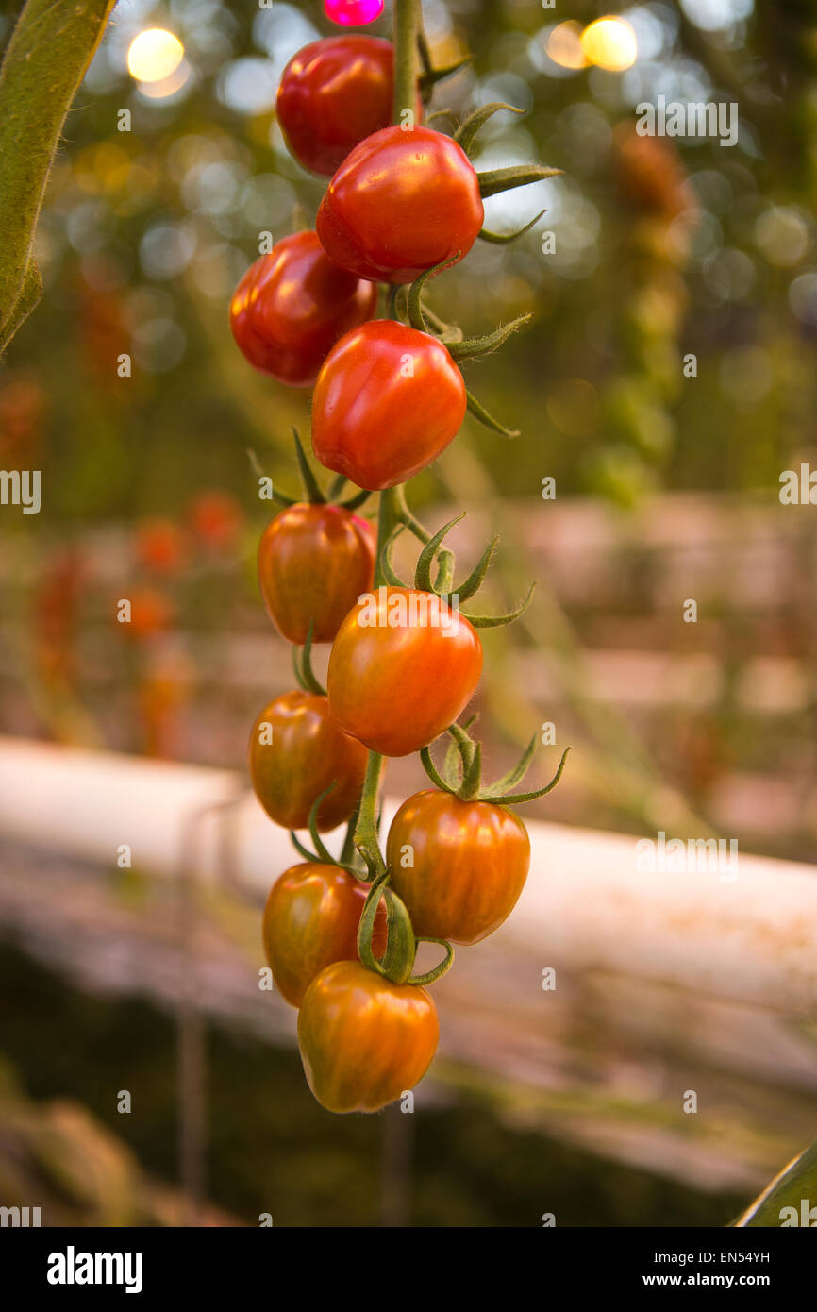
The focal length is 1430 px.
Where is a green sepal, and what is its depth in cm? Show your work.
Location: (395, 933)
Endpoints: (378, 875), (396, 983)
Apparent span = √((396 - 378)² + (983 - 875)²) = 109 px
Real span ≈ 2.6 cm
Distance from the camera = focal length × real span / apparent span = 1430 × 2.6 / 109 = 34.1 cm
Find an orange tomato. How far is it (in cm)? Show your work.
Location: (402, 669)
Endpoints: (367, 746), (436, 597)
Apparent span = √((436 - 367)² + (746 - 597)²) = 164 px
Real span ≈ 3.9 cm
Distance from the camera = focal length × real span / apparent span = 1430 × 3.9 / 164 = 34.0 cm
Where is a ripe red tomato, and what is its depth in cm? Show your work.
Location: (386, 404)
Endpoints: (350, 478), (420, 332)
Apparent span = √((420 - 350)² + (478 - 332)²) = 162 px
Real span ≈ 3.8 cm
Distance from the camera = focal length × real span / apparent span = 1430 × 3.8 / 162 = 33.5 cm
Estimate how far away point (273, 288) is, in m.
0.366
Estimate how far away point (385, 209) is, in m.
0.325
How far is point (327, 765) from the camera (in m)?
0.382
